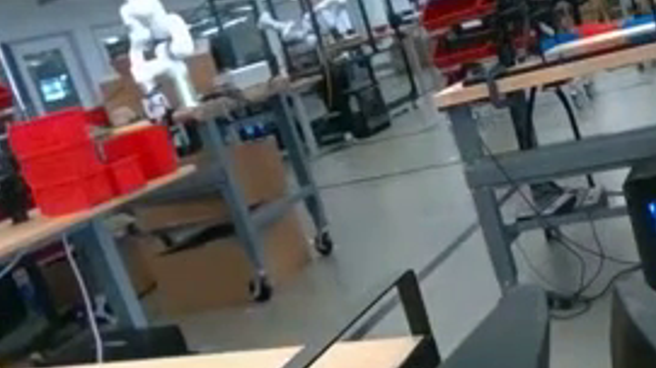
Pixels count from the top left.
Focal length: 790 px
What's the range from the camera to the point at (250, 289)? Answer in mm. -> 3893
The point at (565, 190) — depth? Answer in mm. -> 3026
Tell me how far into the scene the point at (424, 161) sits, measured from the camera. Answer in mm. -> 5220
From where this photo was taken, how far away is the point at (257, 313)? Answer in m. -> 3.742
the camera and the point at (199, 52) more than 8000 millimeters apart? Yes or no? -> No.
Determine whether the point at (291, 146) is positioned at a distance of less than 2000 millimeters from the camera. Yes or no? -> No.
